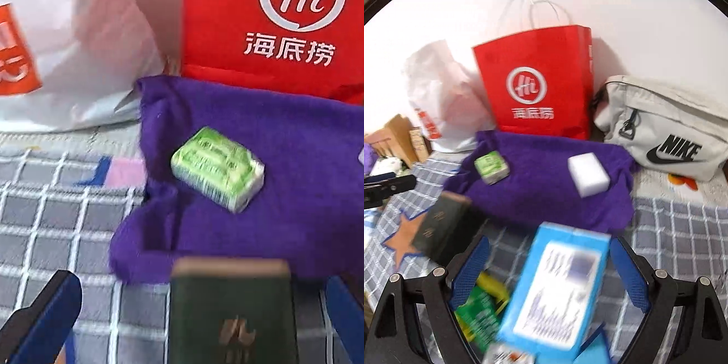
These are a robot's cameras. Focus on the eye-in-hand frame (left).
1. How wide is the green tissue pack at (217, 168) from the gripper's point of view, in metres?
approximately 0.08 metres
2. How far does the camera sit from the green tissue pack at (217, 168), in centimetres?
approximately 29 centimetres
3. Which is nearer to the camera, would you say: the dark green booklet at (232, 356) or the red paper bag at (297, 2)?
the dark green booklet
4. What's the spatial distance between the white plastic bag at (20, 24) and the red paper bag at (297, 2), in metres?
approximately 0.25 metres
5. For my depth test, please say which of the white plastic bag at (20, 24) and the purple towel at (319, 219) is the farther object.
the purple towel
